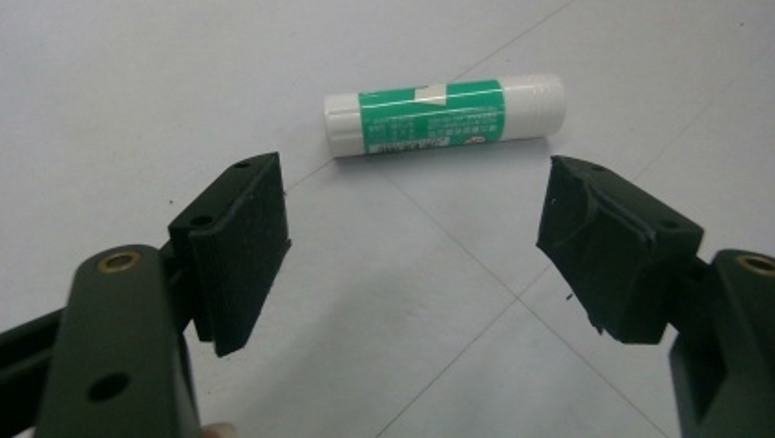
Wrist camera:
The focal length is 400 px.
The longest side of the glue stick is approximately 10 centimeters.
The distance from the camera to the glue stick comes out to 16 centimeters.
